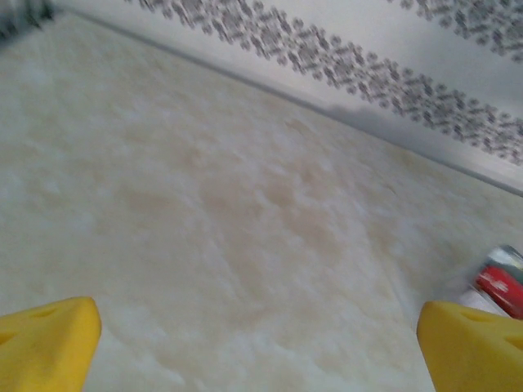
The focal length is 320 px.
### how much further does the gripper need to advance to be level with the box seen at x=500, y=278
17.8cm.

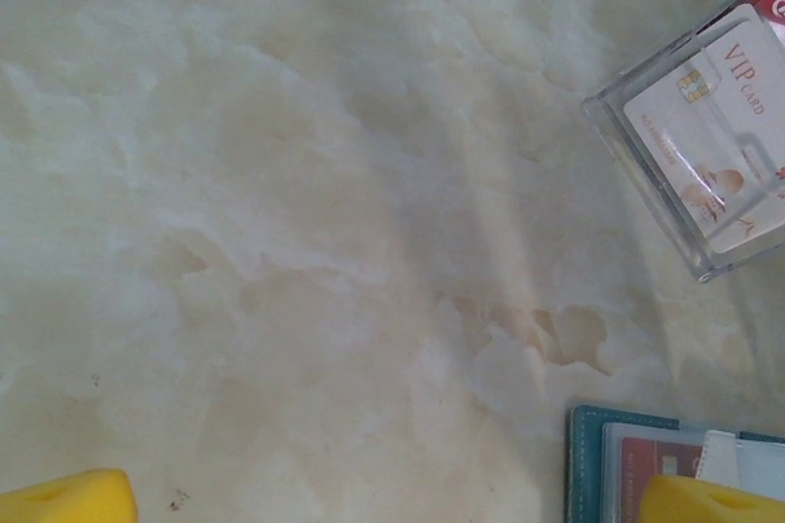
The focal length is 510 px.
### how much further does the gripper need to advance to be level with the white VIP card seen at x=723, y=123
16.7cm.

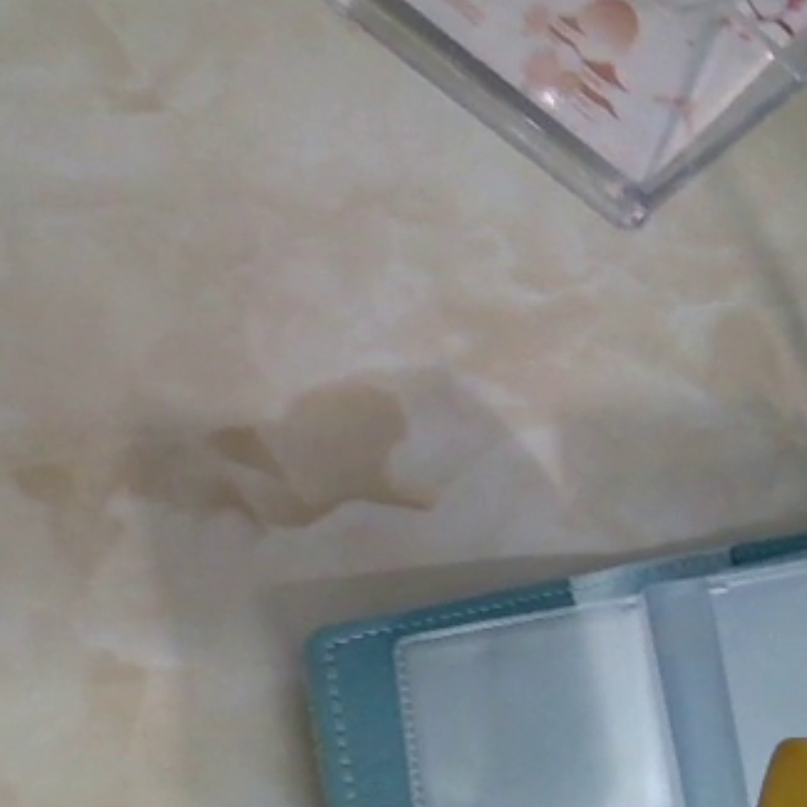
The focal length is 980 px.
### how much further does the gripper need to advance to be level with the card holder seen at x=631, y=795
6.8cm.

